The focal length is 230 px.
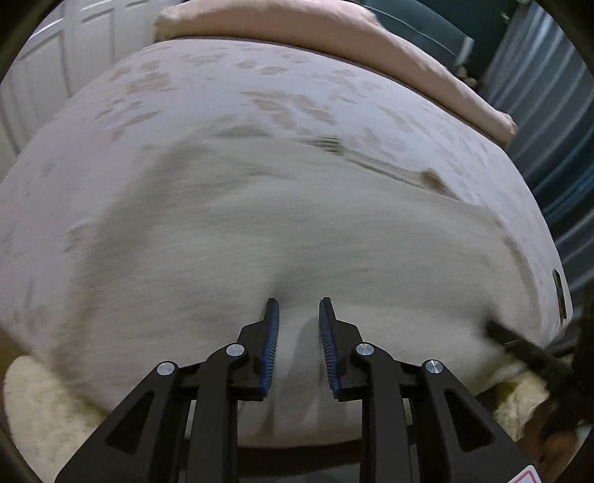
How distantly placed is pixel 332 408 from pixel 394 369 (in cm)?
6.1

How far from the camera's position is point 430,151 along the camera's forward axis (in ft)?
1.114

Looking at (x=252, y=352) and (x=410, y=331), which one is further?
(x=410, y=331)

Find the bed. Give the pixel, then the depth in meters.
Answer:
[208, 93], 0.264 meters

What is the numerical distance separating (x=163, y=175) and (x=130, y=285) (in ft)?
0.309

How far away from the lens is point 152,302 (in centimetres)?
11.7

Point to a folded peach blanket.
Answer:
[297, 26]

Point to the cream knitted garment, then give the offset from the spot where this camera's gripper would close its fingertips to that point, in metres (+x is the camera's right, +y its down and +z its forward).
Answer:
(281, 230), offset (-0.010, -0.046, 0.021)

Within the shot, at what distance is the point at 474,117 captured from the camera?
2.203 ft

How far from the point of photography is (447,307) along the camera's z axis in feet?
0.479

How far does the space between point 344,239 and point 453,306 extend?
4.14 inches

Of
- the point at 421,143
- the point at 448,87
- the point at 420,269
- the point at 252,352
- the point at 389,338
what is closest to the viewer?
the point at 252,352

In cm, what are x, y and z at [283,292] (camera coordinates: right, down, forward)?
(-0.8, 2.6, 13.3)

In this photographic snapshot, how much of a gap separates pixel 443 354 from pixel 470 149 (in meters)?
0.627

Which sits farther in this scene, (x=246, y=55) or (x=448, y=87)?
(x=448, y=87)

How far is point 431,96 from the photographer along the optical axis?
2.063 ft

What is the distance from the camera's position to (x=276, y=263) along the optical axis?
140 mm

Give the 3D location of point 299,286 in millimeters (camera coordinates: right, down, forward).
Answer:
(2, 23, 137)

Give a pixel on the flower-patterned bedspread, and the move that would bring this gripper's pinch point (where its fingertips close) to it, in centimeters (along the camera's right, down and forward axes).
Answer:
[156, 81], offset (-24.2, -32.1, 13.0)

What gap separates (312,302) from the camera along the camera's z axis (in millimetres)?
133

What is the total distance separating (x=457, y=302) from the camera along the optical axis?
149 millimetres
